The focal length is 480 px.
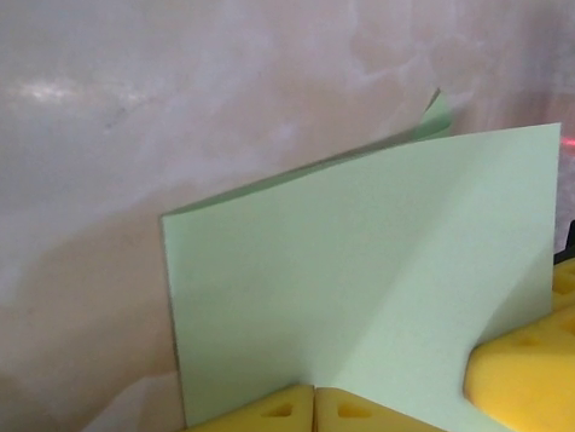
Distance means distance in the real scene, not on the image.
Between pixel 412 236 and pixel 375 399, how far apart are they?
0.037m

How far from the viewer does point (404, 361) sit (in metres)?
0.105

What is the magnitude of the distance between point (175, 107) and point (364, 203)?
43 millimetres

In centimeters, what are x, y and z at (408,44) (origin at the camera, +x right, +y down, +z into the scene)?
(2.4, -3.4, 9.5)

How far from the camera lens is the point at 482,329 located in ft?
0.377

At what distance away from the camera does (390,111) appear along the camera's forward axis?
0.096 meters

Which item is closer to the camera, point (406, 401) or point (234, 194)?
point (234, 194)

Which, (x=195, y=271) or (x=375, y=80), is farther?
(x=375, y=80)

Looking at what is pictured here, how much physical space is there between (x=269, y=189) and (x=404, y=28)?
0.045 meters

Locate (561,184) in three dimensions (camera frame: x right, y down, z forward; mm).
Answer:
(155, -18, 261)

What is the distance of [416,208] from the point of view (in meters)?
0.096

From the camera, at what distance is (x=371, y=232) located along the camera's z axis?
0.298ft

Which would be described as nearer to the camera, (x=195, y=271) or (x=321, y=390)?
(x=195, y=271)

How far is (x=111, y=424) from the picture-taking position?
2.41 inches

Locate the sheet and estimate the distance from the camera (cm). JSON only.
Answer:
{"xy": [379, 270], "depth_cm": 9.5}

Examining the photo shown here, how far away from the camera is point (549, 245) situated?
0.117 m

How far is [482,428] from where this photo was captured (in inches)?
4.82

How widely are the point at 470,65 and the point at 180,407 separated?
104mm
